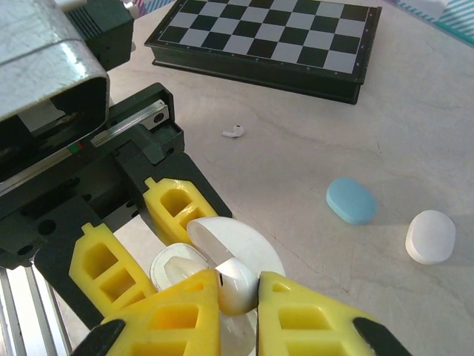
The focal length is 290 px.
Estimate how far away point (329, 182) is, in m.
0.378
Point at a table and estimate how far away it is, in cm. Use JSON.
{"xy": [311, 126], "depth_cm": 42.3}
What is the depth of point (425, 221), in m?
0.316
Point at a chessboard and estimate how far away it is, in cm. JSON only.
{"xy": [270, 41], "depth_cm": 46.0}
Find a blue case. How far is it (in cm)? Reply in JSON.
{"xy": [351, 200], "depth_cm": 33.7}
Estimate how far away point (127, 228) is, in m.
0.375
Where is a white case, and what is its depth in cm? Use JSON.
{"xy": [430, 236], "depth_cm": 30.7}
